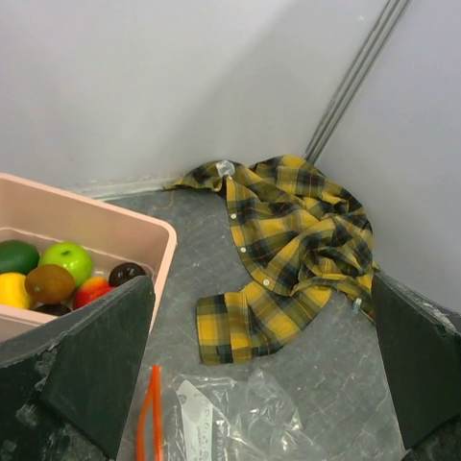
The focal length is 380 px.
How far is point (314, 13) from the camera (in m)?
0.772
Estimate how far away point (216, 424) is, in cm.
51.4
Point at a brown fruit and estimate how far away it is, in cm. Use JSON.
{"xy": [50, 283], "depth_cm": 50.7}
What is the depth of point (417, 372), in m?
0.102
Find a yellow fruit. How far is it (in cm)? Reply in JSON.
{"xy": [5, 288], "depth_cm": 50.4}
